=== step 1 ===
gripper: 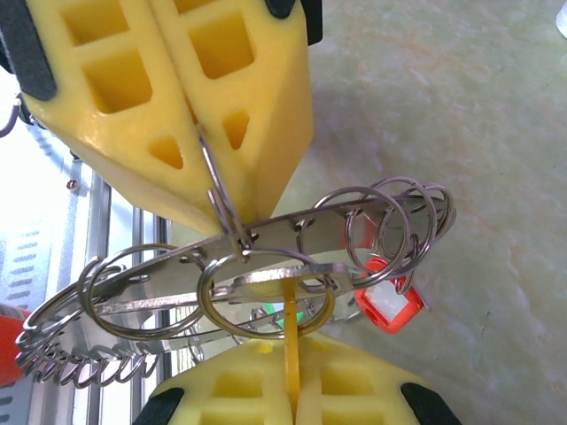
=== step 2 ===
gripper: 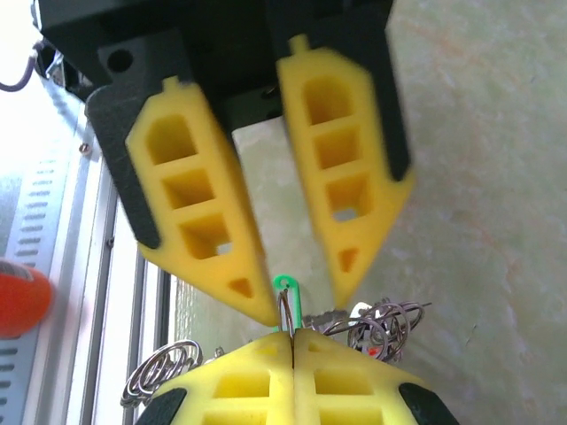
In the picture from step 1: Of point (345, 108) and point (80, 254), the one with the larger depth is point (345, 108).
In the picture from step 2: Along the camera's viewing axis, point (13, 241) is 28.8cm out.
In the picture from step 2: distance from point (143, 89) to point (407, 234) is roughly 25.2cm
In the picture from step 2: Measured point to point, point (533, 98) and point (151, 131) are 39.3cm apart.
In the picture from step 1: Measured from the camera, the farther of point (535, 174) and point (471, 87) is point (471, 87).
